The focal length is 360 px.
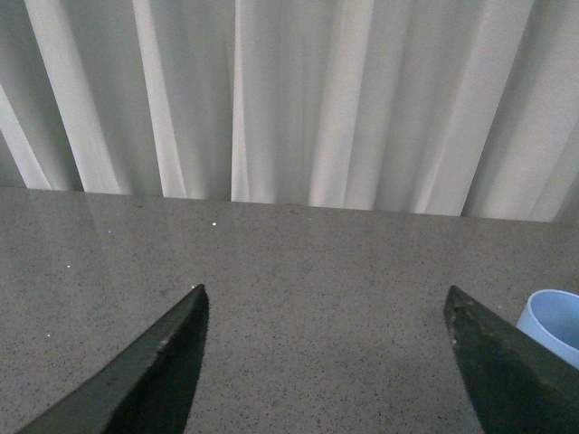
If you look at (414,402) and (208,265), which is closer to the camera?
(414,402)

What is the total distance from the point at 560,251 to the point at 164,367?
67.7cm

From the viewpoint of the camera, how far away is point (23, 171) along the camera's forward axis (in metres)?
0.69

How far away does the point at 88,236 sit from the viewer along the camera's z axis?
58.5cm

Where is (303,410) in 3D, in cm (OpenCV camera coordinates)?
(1.4, 17.9, 34.0)

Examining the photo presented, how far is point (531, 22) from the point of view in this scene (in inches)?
19.68

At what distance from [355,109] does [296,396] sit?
41.2cm

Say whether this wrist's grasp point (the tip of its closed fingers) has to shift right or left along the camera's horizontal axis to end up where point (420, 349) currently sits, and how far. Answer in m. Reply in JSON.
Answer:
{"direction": "right", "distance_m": 0.138}

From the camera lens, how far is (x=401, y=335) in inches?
16.48

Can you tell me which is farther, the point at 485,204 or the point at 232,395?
the point at 485,204

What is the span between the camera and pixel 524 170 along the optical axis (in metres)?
0.59

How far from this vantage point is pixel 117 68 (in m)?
0.58

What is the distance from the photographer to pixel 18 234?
1.932 feet

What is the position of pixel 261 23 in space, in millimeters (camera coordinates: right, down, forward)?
(-39, -276, 498)

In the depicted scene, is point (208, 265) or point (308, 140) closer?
point (208, 265)

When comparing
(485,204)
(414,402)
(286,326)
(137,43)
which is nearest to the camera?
(414,402)

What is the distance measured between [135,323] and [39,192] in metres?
0.47

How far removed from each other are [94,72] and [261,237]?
0.37m

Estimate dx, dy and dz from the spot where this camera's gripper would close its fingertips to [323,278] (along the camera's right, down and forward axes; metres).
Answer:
(0.039, 0.057, 0.404)

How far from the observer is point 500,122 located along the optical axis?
0.58m

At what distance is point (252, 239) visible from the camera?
1.923 feet

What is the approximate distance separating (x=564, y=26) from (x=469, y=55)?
4.73 inches

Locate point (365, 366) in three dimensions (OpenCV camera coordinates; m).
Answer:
(0.081, 0.154, 0.383)

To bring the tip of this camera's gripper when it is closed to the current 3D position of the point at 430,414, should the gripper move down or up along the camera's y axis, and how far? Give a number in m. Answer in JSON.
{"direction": "down", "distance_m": 0.160}

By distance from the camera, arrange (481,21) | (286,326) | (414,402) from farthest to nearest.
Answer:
(481,21) → (286,326) → (414,402)

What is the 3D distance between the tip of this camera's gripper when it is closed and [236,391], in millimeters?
301

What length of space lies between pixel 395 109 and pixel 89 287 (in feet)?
1.71
